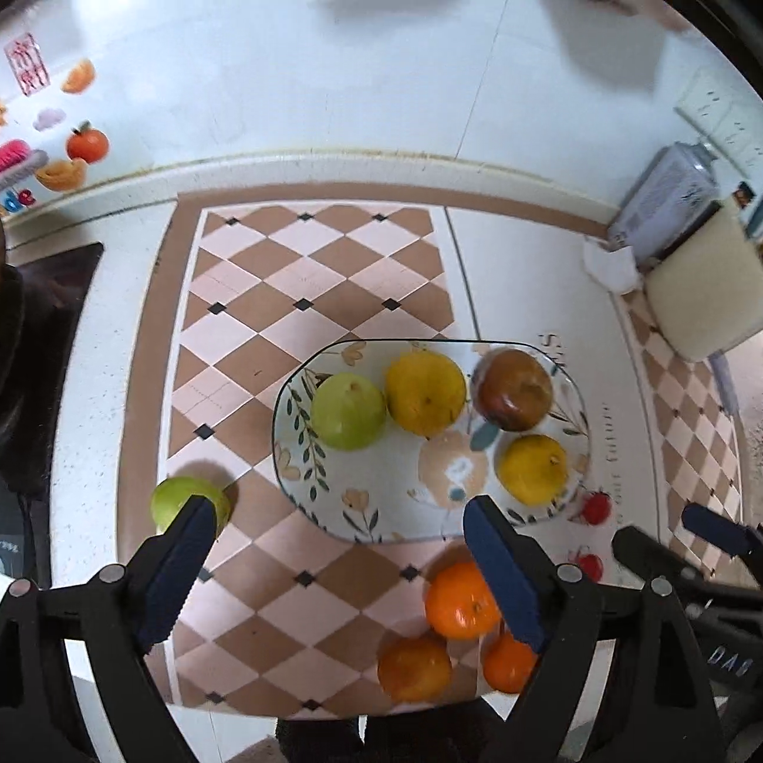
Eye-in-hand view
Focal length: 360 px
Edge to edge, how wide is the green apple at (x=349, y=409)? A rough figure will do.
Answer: 5 cm
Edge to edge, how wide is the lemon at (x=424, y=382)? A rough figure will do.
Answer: 6 cm
